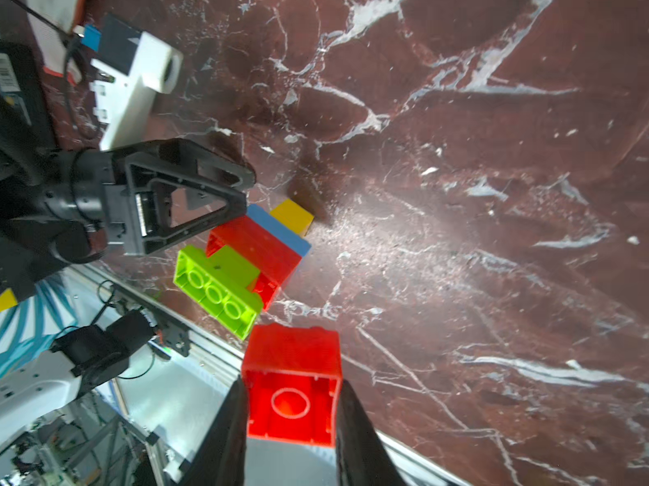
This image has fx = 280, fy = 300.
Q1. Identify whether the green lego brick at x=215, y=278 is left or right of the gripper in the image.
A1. Left.

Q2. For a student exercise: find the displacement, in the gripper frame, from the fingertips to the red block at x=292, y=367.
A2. 0 mm to the right, 14 mm up, 2 mm back.

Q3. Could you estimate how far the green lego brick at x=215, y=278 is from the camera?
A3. 174 mm.

